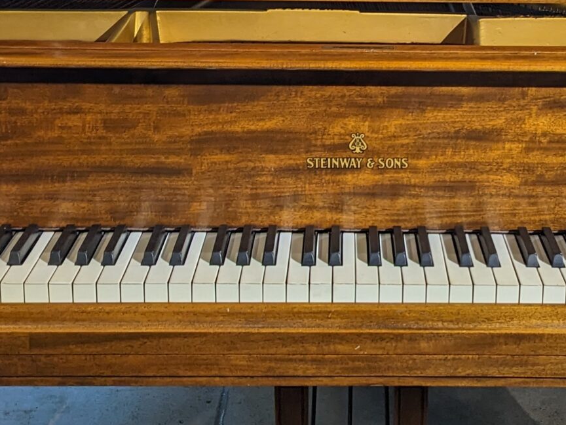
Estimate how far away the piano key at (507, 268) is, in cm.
138.4
